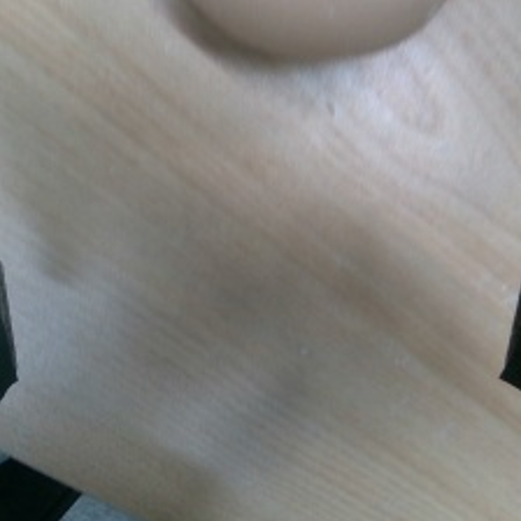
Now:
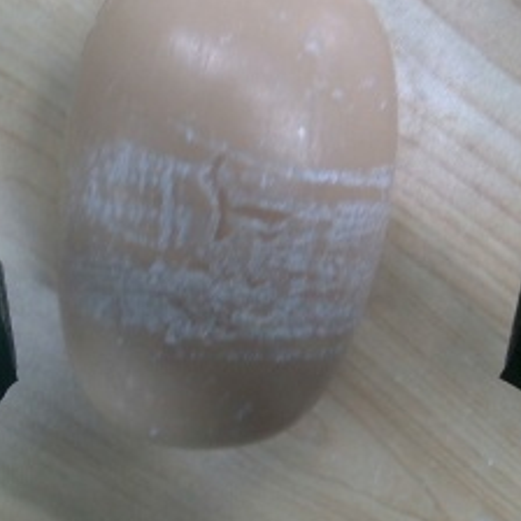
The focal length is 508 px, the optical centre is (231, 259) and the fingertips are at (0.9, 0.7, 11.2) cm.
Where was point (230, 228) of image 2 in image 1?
out of view
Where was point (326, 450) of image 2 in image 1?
[438, 138]
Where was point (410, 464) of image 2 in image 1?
out of view
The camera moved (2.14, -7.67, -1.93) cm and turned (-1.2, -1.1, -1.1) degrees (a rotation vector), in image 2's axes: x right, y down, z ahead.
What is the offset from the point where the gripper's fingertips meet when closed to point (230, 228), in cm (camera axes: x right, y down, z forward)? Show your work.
In image 1: out of view, so can't triangulate
Depth by eye ≈ 7.1 cm
Right of the camera = (x - centre x) * depth / focal length = (230 - 231) * 7.1 / 508 = 0.0 cm
Down from the camera = (y - centre y) * depth / focal length = (228 - 259) * 7.1 / 508 = -0.4 cm
From the fingertips = (right, down, depth) - fingertips = (0.0, -0.4, 7.1) - (0.9, 0.7, 11.2) = (-0.9, -1.1, -4.1) cm
Between the fingers? no
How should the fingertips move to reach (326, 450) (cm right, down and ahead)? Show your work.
In image 1: (438, 138)
Lens distortion: small
Corrected for the turn = (438, 138) rotated by (1.2, 1.1, 1.1) degrees = (453, 130)
Shift in y = 130 - 450 = -320 px
Pixels from centre = 130 - 259 = -129 px
Depth = (focal length * move down - pixels from centre * move ahead) / shift = (508 * (-7.67) - (-129) * (-1.93)) / (-320) = (-3896.36 - 248.97) / (-320) = -4145.33 / (-320) = 13.0 cm
Right of the camera = (x - centre x) * depth / focal length = (326 - 231) * 13.0 / 508 = 2.4 cm
Down from the camera = (y - centre y) * depth / focal length = (450 - 259) * 13.0 / 508 = 4.9 cm
From the fingertips = (right, down, depth) - fingertips = (2.4, 4.9, 13.0) - (0.9, 0.7, 11.2) = (1.5, 4.2, 1.8) cm
Between the fingers? no
